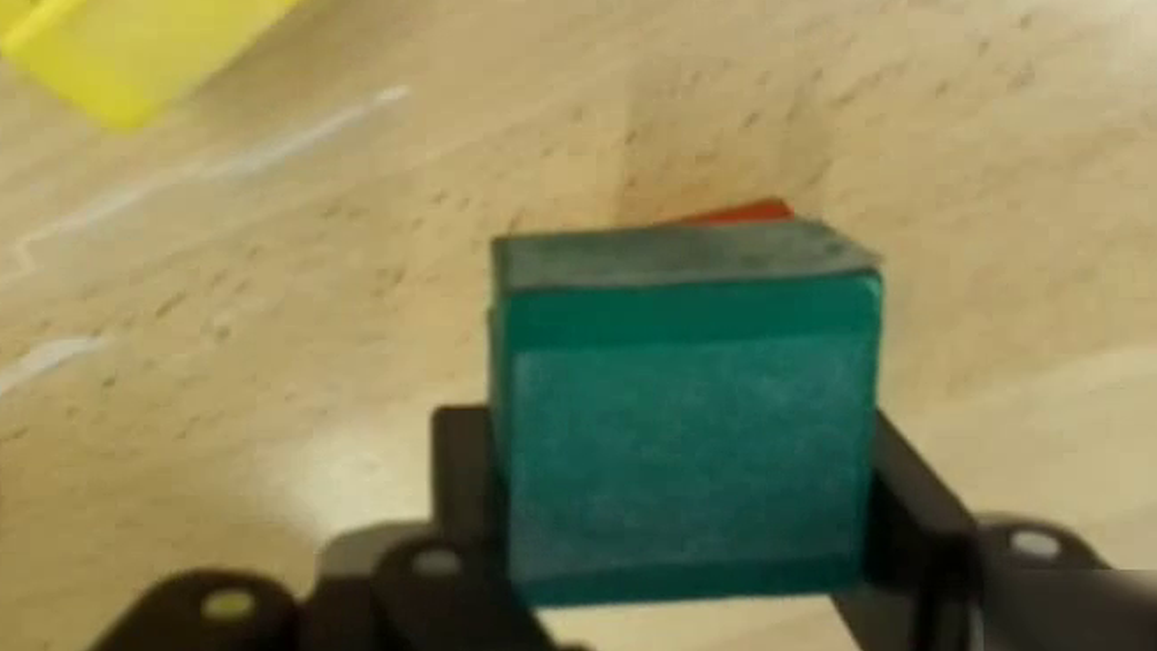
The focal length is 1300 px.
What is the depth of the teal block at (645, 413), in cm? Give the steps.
Real size ≈ 4.4 cm
Opposite edges: (493, 421), (876, 403)
Apparent size = √((876 - 493)² + (421 - 403)²) = 383 px
Depth = focal length · real size / apparent size = 1300 · 4.4 / 383 = 14.9 cm
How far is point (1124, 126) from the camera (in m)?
0.238
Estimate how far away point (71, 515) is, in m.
0.269
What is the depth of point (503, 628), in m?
0.108
